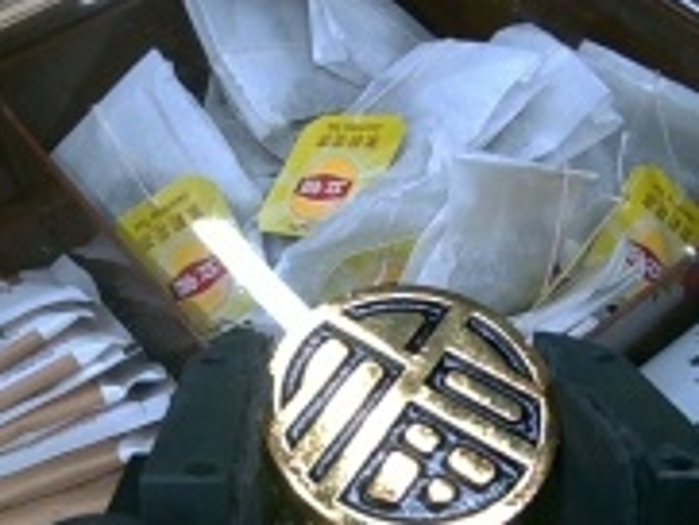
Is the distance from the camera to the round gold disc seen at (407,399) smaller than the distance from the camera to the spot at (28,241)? Yes.
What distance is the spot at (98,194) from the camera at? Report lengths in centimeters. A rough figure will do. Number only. 19
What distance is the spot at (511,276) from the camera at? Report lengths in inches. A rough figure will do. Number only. 7
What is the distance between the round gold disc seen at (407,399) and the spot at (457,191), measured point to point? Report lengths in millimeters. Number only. 80
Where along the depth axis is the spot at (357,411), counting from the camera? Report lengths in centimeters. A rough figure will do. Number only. 9
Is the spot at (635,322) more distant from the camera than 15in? No.
